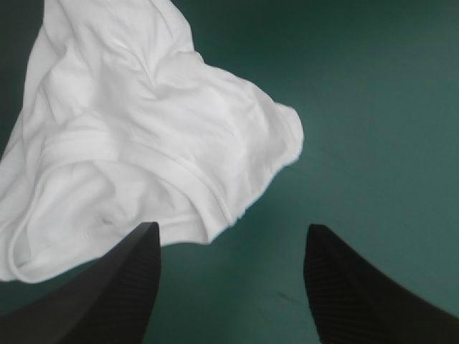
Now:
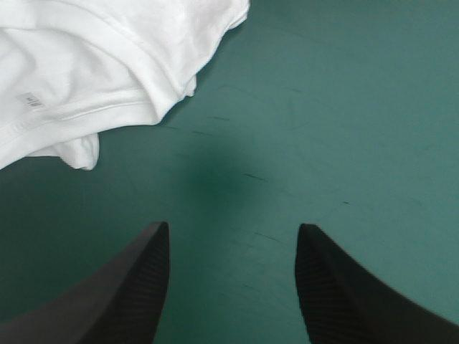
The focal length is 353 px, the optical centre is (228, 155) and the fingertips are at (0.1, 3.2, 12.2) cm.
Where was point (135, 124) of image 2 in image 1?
[187, 241]
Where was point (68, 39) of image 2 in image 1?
[143, 173]
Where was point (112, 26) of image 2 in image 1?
[180, 164]
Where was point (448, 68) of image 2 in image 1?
out of view
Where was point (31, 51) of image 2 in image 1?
[112, 179]
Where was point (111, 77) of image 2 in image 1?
[174, 206]
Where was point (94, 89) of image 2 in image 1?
[158, 214]
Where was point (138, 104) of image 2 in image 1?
[192, 225]
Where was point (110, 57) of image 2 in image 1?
[175, 189]
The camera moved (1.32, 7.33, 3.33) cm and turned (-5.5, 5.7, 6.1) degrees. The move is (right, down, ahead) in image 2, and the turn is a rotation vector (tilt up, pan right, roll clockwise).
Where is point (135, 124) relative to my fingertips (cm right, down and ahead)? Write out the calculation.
Same point in image 1: (187, 241)
Lens distortion: small
With the camera's turn undone = (187, 241) rotated by (5.5, -5.7, -6.1) degrees = (160, 213)
Parallax in y = 213 - 124 = 89 px
Pixels from centre = 213 - 155 = 58 px
Depth = (focal length × move down - pixels from centre × move ahead) / parallax = (353 × 7.33 - 58 × 3.33) / 89 = (2587.49 - 193.14) / 89 = 2394.35 / 89 = 26.9 cm
Right of the camera = (x - centre x) × depth / focal length = (135 - 228) × 26.9 / 353 = -7.1 cm
Down from the camera = (y - centre y) × depth / focal length = (124 - 155) × 26.9 / 353 = -2.4 cm
Offset = (right, down, depth) - fingertips = (-7.1, -2.4, 26.9) - (0.1, 3.2, 12.2) = (-7.2, -5.6, 14.7) cm
Is that point where the fingertips would close? no
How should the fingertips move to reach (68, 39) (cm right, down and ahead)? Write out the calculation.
Same point in image 1: (143, 173)
Lens distortion: small
With the camera's turn undone = (143, 173) rotated by (5.5, -5.7, -6.1) degrees = (106, 150)
Parallax in y = 150 - 39 = 111 px
Pixels from centre = 150 - 155 = -5 px
Depth = (focal length × move down - pixels from centre × move ahead) / parallax = (353 × 7.33 - (-5) × 3.33) / 111 = (2587.49 - (-16.65)) / 111 = 2604.14 / 111 = 23.5 cm
Right of the camera ≈ -10.5 cm
Down from the camera ≈ -7.6 cm
Offset = (right, down, depth) - fingertips = (-10.5, -7.6, 23.5) - (0.1, 3.2, 12.2) = (-10.6, -10.8, 11.3) cm
Is that point where the fingertips would close? no
